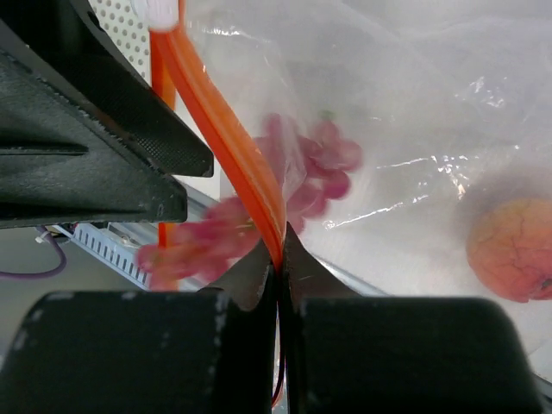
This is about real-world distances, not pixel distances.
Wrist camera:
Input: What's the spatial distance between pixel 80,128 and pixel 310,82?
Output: Around 22.1 centimetres.
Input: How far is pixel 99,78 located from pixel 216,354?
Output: Around 15.4 centimetres.
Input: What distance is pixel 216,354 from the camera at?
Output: Around 3.8 centimetres.
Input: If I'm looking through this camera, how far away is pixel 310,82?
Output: Around 29.2 centimetres.
